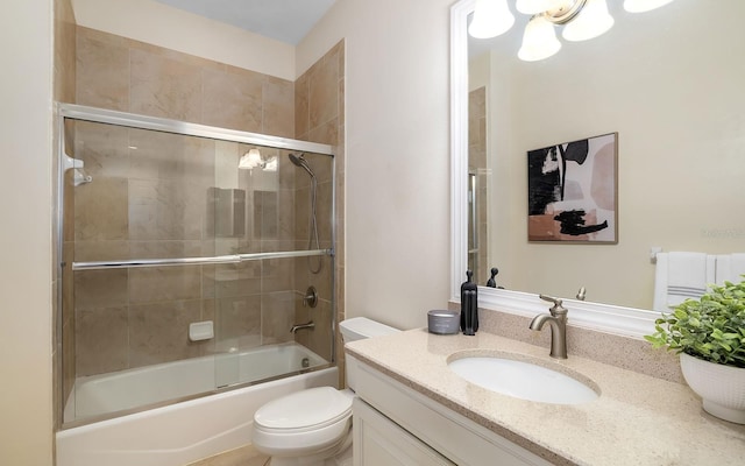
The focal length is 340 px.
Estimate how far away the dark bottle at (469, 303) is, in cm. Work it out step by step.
Endpoints: (470, 270), (469, 335)
Real span ≈ 24.7 cm
Span in pixels = √((470 − 469)² + (335 − 270)²) = 65 px
Depth = focal length × real span / span in pixels = 340 × 24.7 / 65 = 129.2 cm
